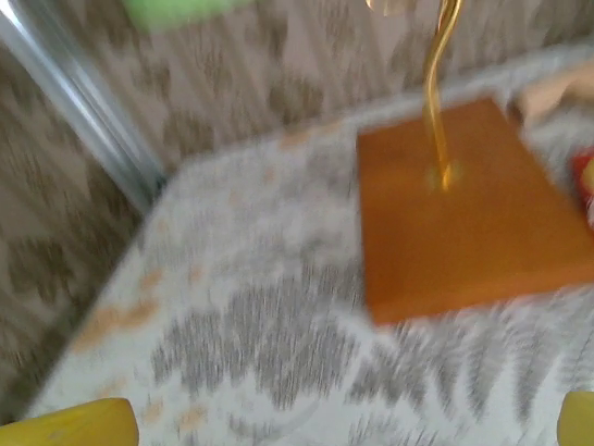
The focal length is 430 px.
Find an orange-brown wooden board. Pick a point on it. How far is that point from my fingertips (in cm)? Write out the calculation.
Where the fingertips would meet: at (346, 416), depth ≈ 9.4 cm
Orange-brown wooden board: at (500, 236), depth ≈ 22.9 cm
Ahead = object depth − fingertip depth = 22.9 − 9.4 = 13.5 cm
Right of the fingertips ≈ 8.6 cm
Down from the fingertips ≈ -4.8 cm
Straight-line distance = √(ahead² + right² + down²) = √(13.5² + 8.6² + (-4.8)²) = 16.7 cm
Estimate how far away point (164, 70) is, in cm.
46.2
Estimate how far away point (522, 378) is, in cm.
18.9
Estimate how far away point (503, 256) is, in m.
0.219
